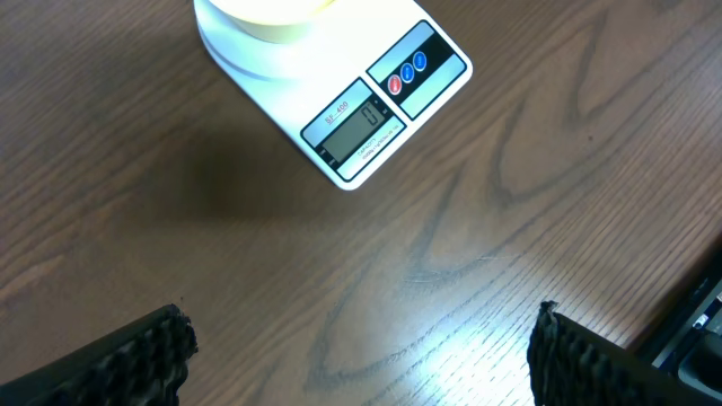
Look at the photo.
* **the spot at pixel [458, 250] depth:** 29.8 cm
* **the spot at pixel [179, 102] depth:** 30.9 cm
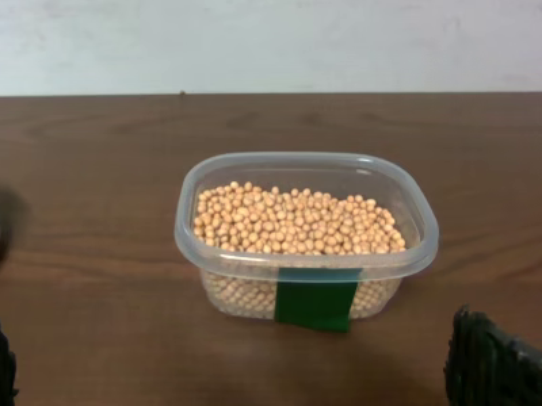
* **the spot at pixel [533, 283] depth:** 34.0 cm
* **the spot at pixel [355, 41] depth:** 57.6 cm
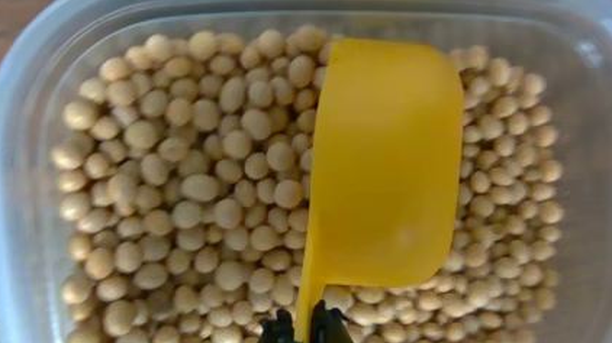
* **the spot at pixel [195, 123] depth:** 11.5 cm
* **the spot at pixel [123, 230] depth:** 10.9 cm
